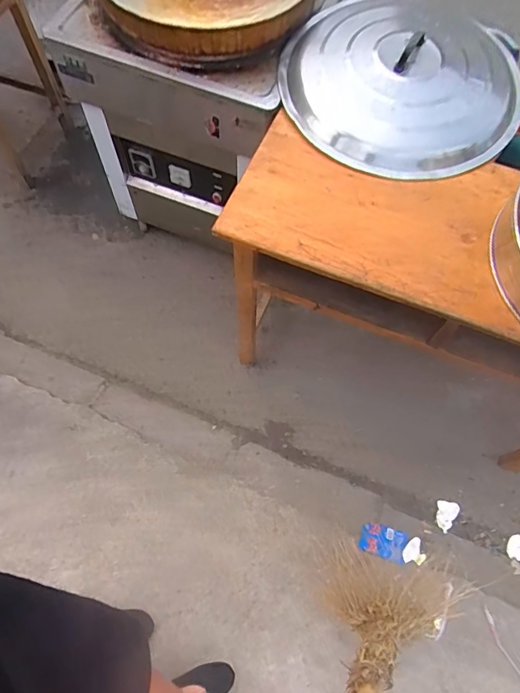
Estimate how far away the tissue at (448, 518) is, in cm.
132.6
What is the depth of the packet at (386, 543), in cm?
127.5
